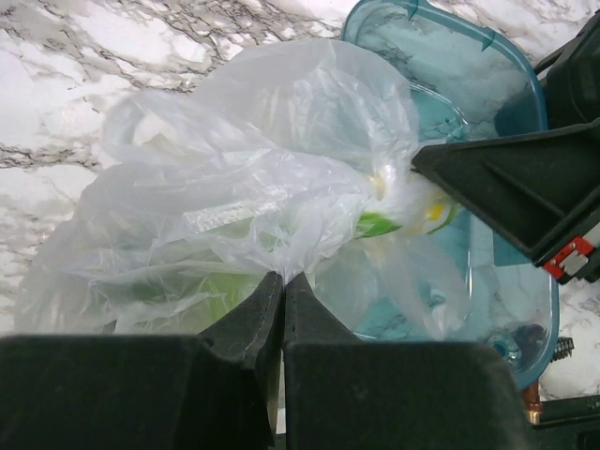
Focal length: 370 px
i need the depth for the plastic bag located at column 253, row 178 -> 6.9 in.
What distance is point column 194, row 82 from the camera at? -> 13.6 in.
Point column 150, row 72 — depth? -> 13.1 in.
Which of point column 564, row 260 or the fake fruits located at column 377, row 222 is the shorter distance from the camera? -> Point column 564, row 260.
